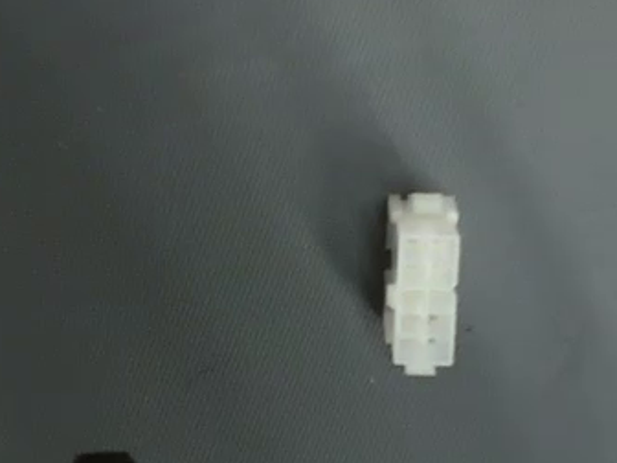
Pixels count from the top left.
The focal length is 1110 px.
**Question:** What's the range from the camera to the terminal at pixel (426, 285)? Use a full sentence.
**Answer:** In this image, the depth of the terminal at pixel (426, 285) is roughly 0.175 metres.

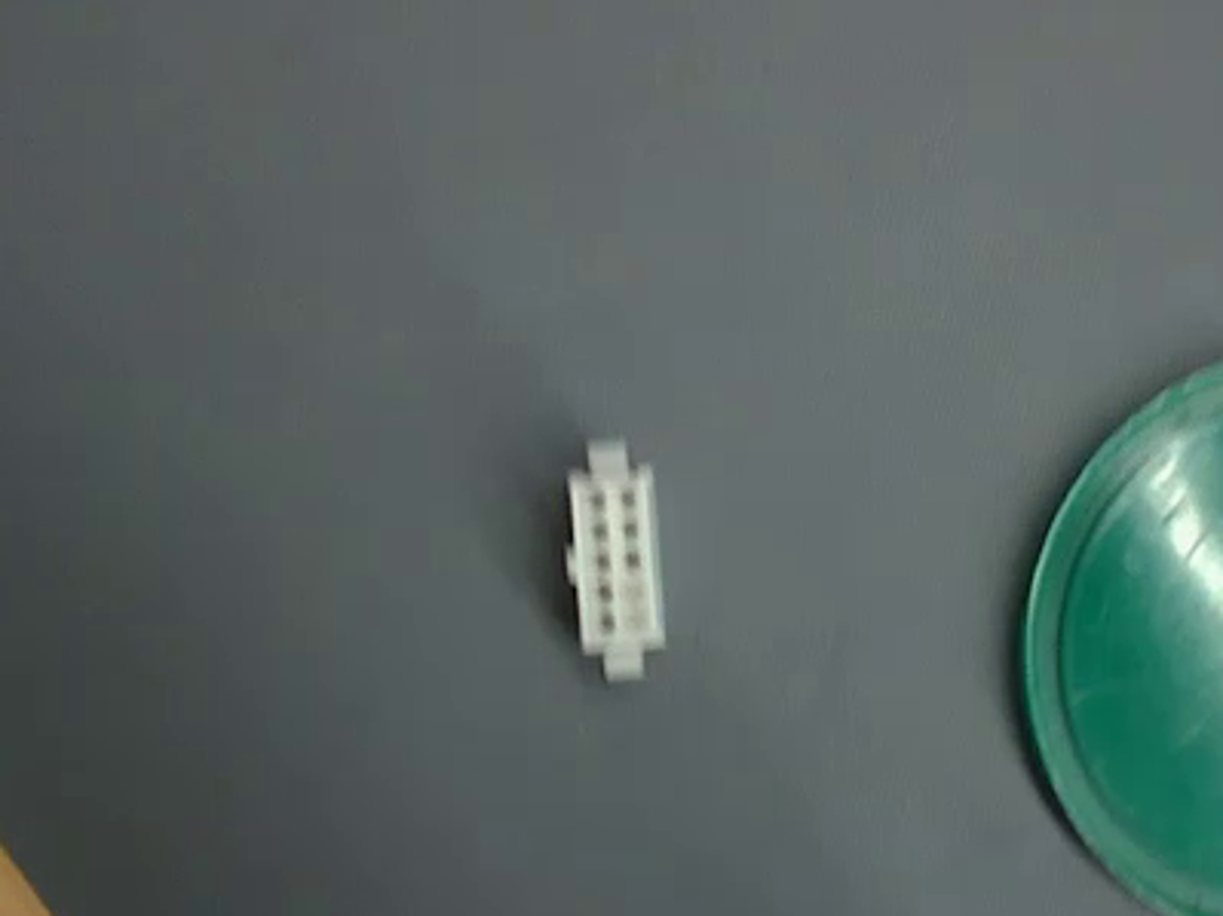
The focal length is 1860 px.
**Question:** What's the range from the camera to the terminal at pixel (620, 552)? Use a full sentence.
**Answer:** In this image, the depth of the terminal at pixel (620, 552) is roughly 0.244 metres.

